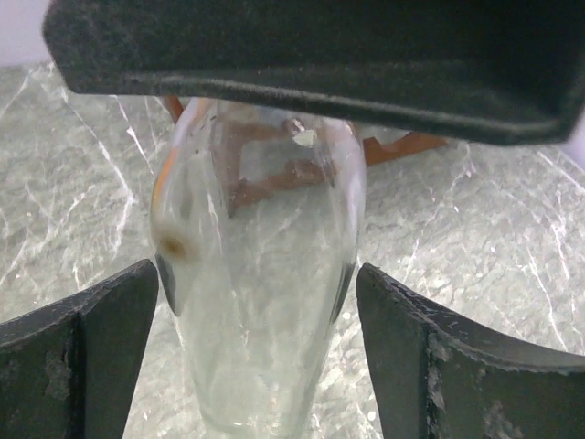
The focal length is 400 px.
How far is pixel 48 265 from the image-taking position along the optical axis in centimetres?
36.6

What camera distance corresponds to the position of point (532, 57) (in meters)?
0.048

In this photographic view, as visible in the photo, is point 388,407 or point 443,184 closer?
point 388,407

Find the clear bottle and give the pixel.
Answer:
(260,275)

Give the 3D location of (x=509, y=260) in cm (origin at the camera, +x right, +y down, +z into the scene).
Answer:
(26.7, 5.0, 49.7)

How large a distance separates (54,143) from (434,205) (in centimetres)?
47.3

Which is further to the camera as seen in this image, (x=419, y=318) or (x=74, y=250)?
(x=74, y=250)

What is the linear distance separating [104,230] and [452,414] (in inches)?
15.68

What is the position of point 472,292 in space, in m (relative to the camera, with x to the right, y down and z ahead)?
(0.204, 0.083, 0.458)

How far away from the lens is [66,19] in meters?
0.058

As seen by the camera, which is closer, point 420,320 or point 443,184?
point 420,320

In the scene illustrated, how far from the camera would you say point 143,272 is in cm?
13.1

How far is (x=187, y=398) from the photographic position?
332 millimetres

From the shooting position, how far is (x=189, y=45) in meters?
0.059

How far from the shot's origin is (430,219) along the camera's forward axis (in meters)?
0.506

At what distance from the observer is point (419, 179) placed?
541mm

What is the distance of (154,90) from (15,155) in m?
0.465

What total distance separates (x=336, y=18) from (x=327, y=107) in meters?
0.012
